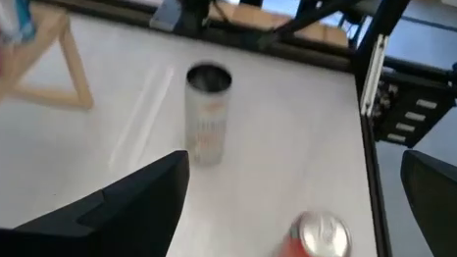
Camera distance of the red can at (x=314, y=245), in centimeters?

~30.5 cm

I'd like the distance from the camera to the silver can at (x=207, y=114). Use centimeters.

~38.6 cm

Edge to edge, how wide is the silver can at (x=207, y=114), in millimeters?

~52 mm

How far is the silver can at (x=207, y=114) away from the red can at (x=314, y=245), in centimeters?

~18.9 cm

